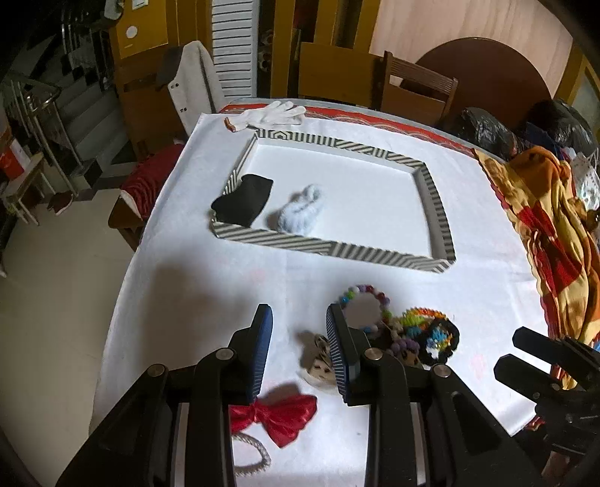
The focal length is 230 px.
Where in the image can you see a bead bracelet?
(365,295)

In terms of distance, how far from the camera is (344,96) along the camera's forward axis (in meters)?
0.858

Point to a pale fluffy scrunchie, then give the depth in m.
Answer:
(300,217), 0.264 m

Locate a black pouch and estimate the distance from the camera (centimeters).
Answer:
[244, 204], 26.4 centimeters

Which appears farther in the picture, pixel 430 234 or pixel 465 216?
pixel 465 216

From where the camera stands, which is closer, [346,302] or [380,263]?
[346,302]

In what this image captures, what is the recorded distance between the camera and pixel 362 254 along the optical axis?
0.280 metres

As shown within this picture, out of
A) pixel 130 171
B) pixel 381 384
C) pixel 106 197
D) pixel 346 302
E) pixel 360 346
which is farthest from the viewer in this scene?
pixel 130 171

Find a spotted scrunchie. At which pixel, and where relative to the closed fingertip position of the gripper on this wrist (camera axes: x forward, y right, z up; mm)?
[319, 359], offset (76, 18, -70)

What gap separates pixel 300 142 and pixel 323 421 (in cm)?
43.0

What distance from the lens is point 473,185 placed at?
44.0cm

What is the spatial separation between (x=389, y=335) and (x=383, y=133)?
0.479m

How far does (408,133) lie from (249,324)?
600 mm

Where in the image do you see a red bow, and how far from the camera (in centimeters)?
(277, 414), 17.8 centimeters

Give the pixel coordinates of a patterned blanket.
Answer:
(543, 209)

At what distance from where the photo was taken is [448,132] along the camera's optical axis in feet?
2.697

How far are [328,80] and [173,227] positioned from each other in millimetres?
929

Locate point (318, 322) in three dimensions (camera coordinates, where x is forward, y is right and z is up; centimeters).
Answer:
(25.1, 2.0, -8.0)

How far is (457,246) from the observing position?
33.1cm

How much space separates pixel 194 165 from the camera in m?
0.370

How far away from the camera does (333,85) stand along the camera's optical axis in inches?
32.29

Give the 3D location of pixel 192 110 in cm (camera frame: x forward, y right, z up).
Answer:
(76.6, -45.6, 59.9)

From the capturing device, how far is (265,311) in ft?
0.360
